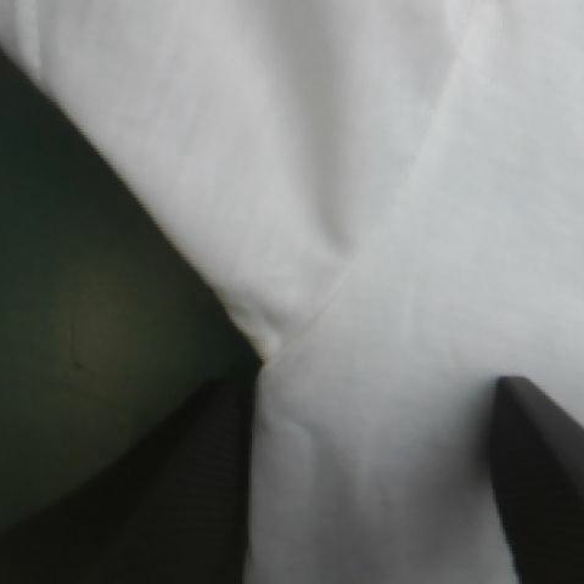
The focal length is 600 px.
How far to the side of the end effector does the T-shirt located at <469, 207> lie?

Right: 1.9 cm.

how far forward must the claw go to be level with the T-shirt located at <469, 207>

1.3 cm.

